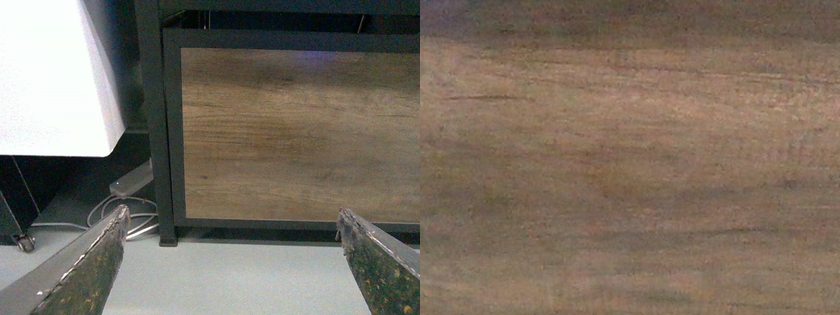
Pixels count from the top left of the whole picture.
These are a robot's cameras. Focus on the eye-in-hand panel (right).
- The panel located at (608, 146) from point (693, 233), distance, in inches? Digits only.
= 5
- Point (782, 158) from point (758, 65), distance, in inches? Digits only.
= 3
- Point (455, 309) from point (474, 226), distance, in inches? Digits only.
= 4
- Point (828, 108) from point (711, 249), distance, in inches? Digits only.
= 7
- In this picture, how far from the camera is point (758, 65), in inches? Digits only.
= 19
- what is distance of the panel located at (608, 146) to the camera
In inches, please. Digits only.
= 20
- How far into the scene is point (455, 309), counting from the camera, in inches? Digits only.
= 24
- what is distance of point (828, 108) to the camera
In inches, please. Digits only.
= 19
